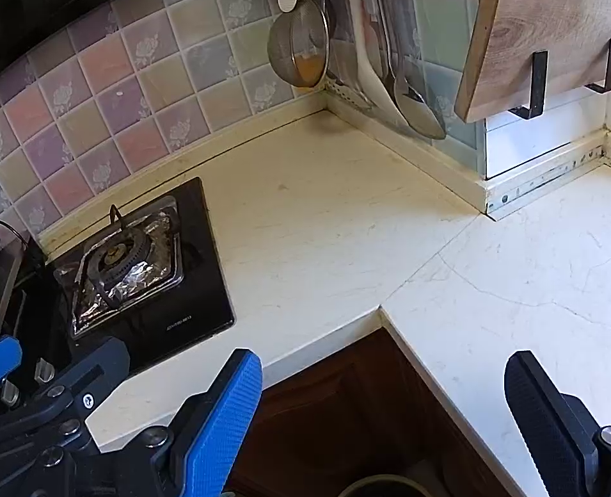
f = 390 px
Who's farther from the camera here, the surface at <361, 462> or the surface at <420, 45>?
=> surface at <361, 462>
Find the real distance, not the image one, between the surface at <153, 345> and the surface at <223, 183>. Measure in centimetres. Just the number.
=> 38.2
Measure the surface at <361, 462> to the surface at <399, 456>, straight line. Measure in centimetres. Just the number.
=> 12.4
Which is farther from the spot the photo was taken from, the surface at <399, 456> or the surface at <442, 45>?
=> surface at <399, 456>
